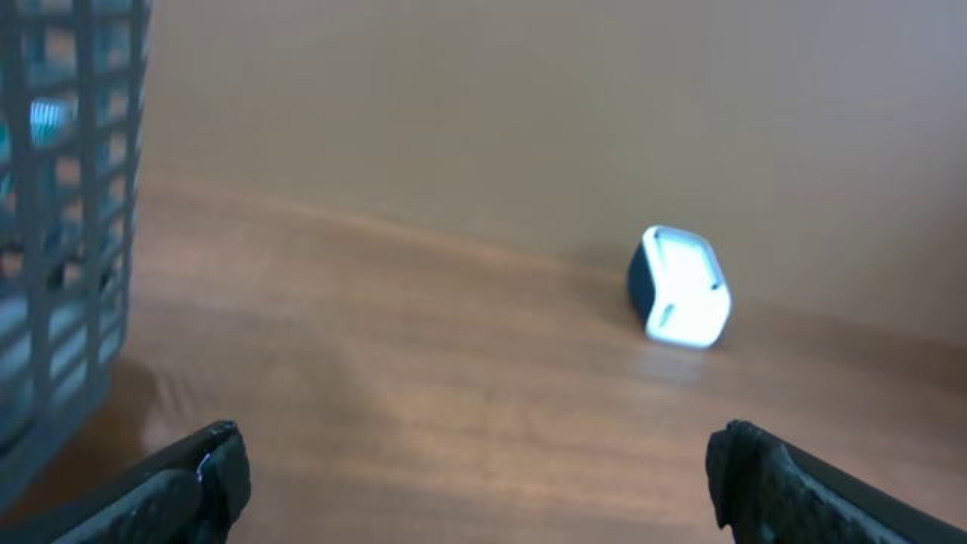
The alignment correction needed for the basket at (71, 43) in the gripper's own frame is 14.8 centimeters left and 7.0 centimeters up.
